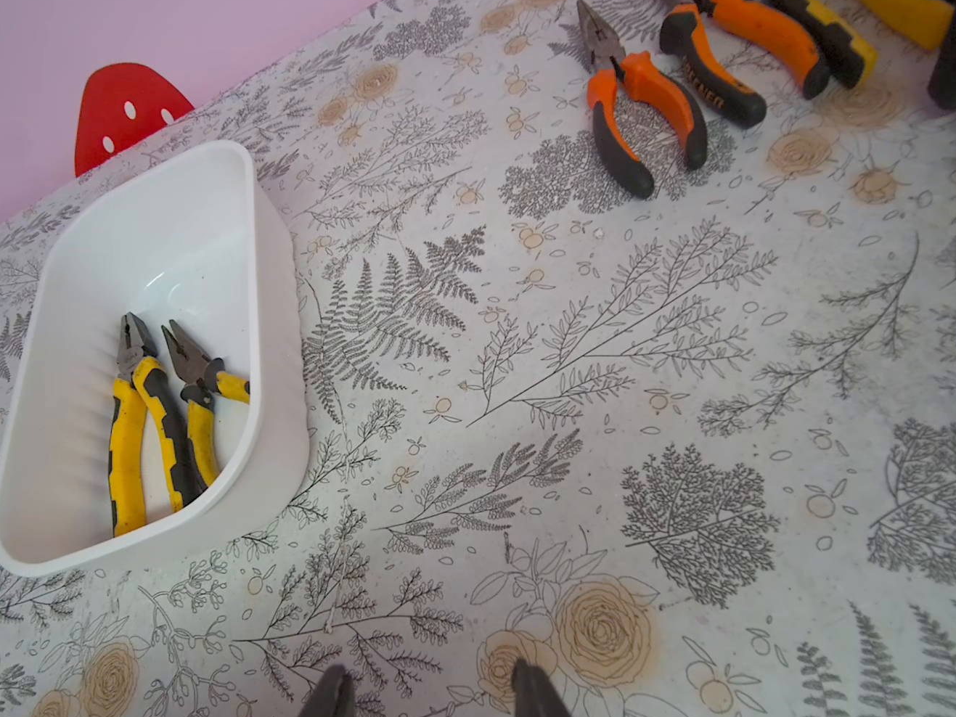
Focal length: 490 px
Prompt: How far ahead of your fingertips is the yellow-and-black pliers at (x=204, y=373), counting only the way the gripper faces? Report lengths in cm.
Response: Roughly 21.5 cm ahead of the tips.

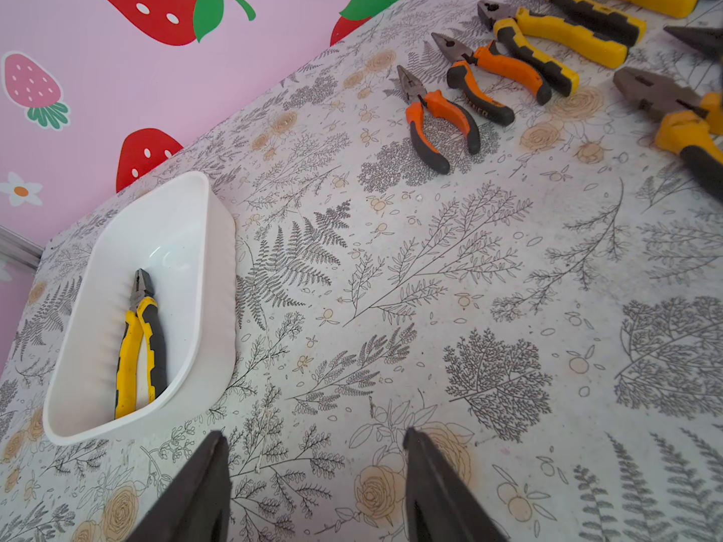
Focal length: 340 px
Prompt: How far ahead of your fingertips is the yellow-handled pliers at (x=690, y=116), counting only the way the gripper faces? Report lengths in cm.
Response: Roughly 16.5 cm ahead of the tips.

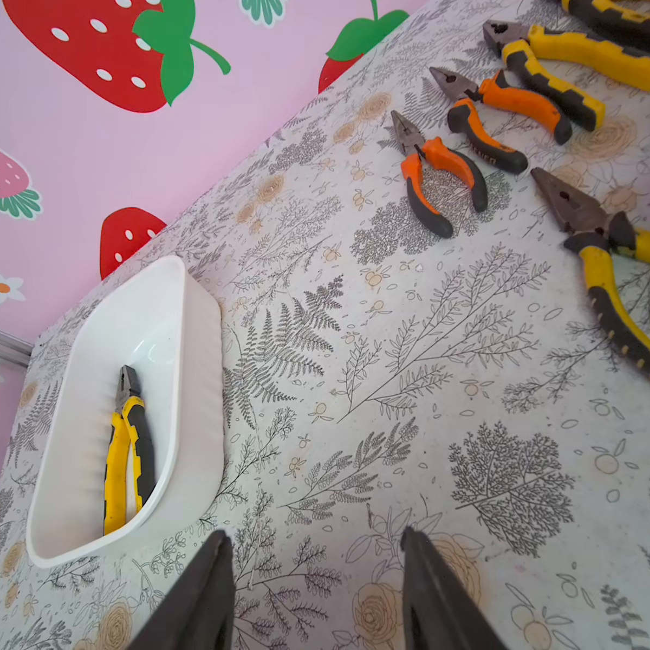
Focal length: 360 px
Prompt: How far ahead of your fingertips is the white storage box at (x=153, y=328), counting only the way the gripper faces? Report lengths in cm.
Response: Roughly 30.9 cm ahead of the tips.

